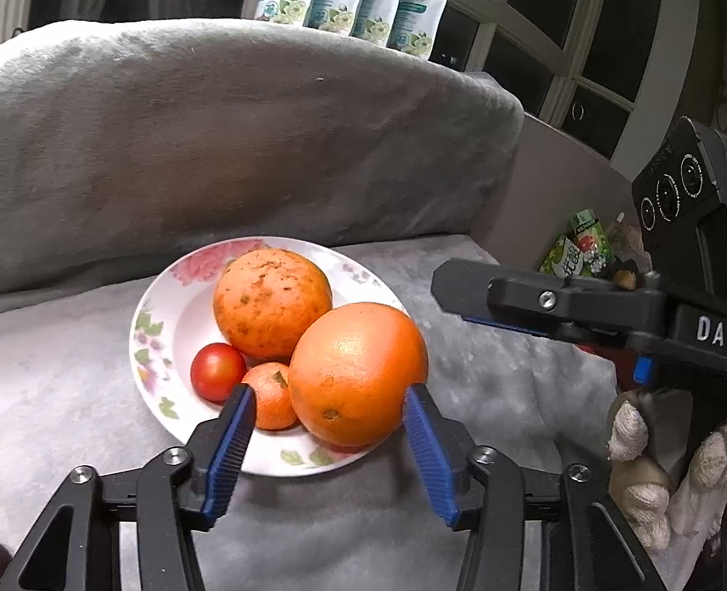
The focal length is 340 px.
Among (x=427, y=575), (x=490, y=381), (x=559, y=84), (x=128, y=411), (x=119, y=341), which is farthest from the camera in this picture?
(x=559, y=84)

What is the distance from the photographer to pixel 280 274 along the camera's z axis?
0.590 feet

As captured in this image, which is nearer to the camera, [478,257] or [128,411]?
[128,411]

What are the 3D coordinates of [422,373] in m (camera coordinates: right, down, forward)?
(0.027, 0.035, 0.148)

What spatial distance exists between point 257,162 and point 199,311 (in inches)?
4.48

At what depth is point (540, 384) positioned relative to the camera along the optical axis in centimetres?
25.8

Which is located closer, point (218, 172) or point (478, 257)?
point (218, 172)

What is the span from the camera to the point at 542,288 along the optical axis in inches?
3.57

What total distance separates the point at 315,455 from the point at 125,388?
0.122 m

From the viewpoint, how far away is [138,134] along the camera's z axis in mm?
153

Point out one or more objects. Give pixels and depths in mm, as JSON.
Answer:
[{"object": "plate", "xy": [156, 334], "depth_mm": 170}]

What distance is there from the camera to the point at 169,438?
0.151 metres

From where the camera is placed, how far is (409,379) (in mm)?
138

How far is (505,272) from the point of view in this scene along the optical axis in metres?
0.104

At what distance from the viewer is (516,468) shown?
0.072 m

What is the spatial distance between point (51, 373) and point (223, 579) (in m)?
0.165

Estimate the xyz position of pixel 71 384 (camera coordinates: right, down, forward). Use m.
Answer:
(-0.179, 0.055, 0.144)

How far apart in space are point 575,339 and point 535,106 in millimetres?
1931
